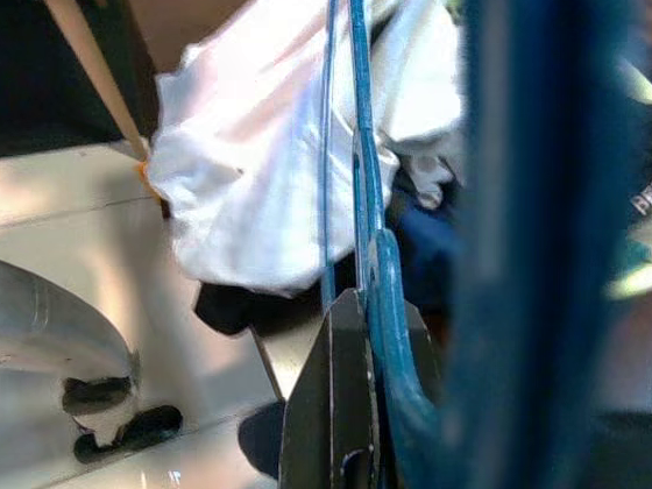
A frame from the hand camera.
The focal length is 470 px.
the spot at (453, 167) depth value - 328 mm
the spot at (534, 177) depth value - 65 mm
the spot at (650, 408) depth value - 347 mm
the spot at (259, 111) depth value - 271 mm
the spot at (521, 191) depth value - 67 mm
